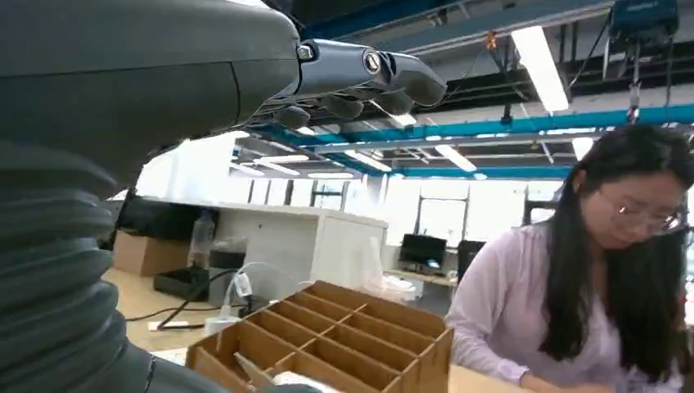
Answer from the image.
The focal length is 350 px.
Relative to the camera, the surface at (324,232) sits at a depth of 647 millimetres.
